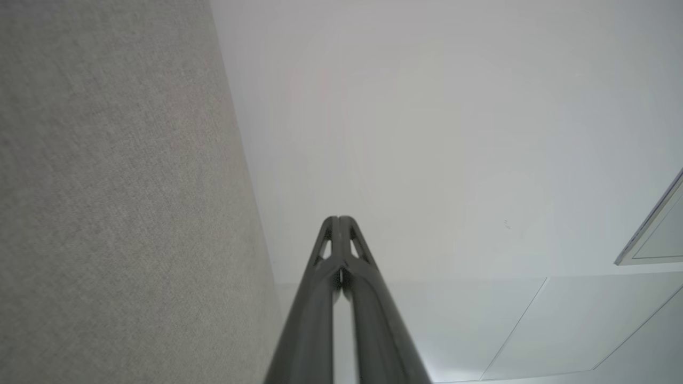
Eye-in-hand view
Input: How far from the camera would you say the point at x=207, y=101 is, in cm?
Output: Approximately 29.2 centimetres.
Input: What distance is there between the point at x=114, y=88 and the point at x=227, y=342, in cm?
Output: Approximately 29.2 centimetres.
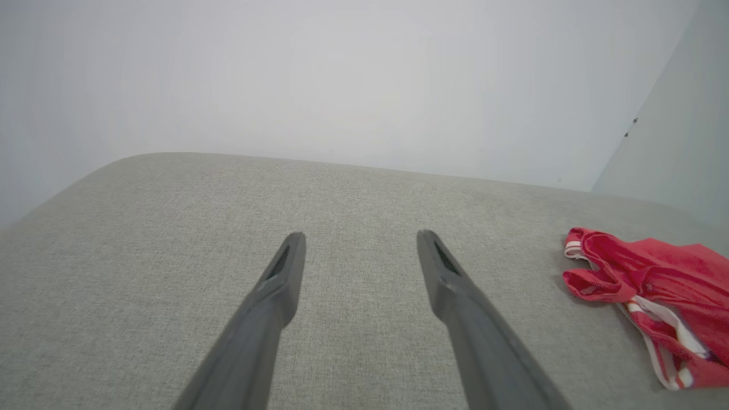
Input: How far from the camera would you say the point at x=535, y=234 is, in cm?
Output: Approximately 33.7 centimetres.
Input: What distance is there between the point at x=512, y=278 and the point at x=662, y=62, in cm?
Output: Approximately 67.2 centimetres.
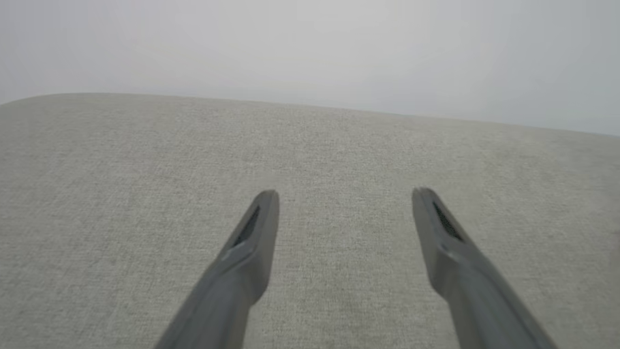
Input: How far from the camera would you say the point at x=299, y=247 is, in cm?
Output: Approximately 22.3 centimetres.
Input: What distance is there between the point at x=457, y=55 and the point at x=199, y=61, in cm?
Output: Approximately 40.3 centimetres.
